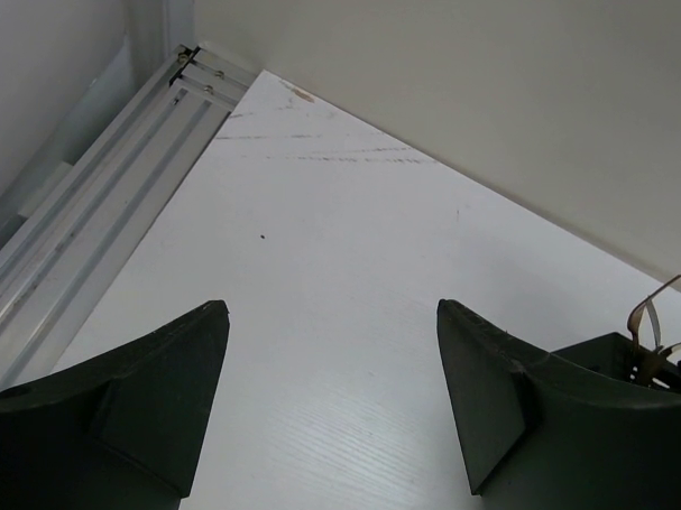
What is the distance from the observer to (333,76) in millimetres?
517

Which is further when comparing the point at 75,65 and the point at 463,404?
the point at 75,65

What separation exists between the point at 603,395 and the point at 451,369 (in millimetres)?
64

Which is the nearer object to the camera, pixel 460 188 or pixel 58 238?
pixel 58 238

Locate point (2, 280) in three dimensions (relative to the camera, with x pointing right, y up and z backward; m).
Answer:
(-0.291, -0.022, -0.377)

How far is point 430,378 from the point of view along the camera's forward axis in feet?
1.429

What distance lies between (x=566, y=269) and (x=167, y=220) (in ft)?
1.573

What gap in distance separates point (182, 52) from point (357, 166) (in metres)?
0.259

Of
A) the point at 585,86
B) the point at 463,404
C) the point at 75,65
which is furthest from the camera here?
the point at 75,65

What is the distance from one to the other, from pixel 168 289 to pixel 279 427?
6.14 inches

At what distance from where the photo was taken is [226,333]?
0.495ft

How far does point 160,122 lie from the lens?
1.592ft

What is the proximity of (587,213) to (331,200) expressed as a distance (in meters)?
0.338

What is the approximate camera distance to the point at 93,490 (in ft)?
0.238

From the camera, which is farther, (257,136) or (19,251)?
(257,136)

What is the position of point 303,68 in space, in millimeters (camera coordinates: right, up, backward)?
(-44, 221, -522)

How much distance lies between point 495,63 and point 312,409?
0.380 meters

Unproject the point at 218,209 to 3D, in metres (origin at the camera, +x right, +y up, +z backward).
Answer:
(-0.123, 0.046, -0.442)

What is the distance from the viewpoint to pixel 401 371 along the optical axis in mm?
429

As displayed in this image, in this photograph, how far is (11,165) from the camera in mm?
437

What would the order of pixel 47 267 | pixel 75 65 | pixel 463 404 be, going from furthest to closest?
1. pixel 75 65
2. pixel 47 267
3. pixel 463 404

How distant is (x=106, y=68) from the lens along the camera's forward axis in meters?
0.543

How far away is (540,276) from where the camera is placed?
21.24 inches
